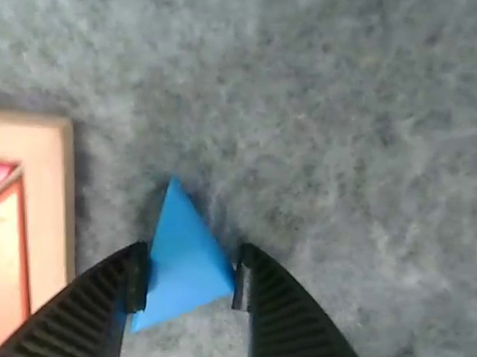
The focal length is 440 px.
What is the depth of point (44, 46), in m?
0.099
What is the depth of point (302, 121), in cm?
10.3
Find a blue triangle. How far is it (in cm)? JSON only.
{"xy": [184, 252], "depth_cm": 10.8}
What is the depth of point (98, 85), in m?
0.102
